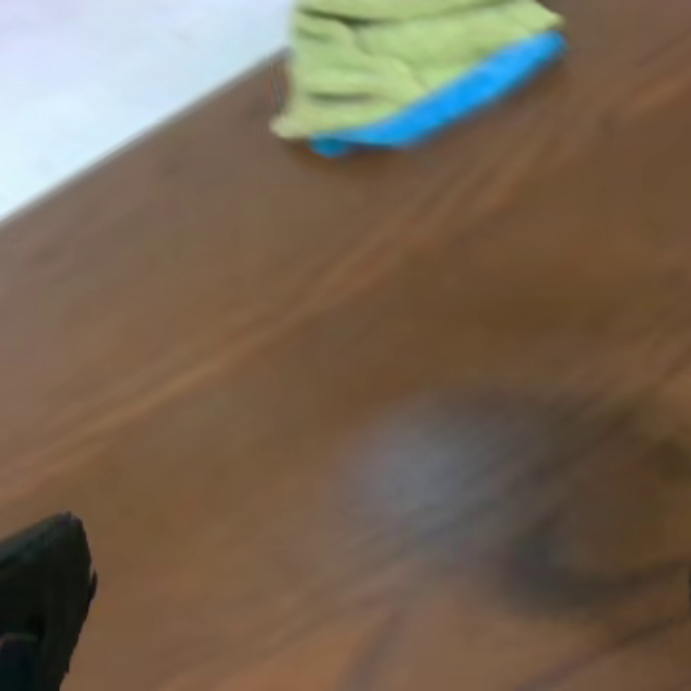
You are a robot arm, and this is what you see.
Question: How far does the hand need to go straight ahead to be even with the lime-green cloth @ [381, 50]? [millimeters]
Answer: The lime-green cloth is 430 millimetres ahead.

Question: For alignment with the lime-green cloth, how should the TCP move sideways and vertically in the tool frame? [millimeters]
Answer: Needs 7 millimetres to the left and 77 millimetres up to point at the lime-green cloth.

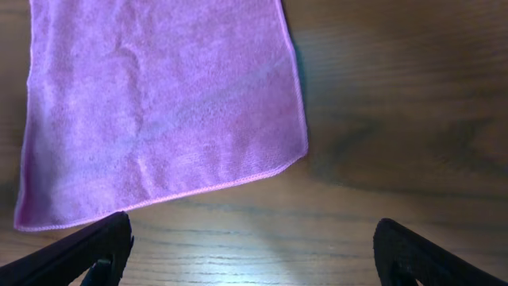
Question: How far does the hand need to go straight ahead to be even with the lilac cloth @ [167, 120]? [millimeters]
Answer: The lilac cloth is 153 millimetres ahead.

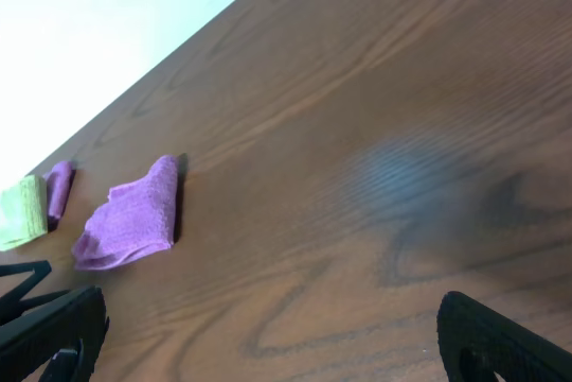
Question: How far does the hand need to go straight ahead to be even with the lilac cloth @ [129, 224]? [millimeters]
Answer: The lilac cloth @ [129, 224] is 300 millimetres ahead.

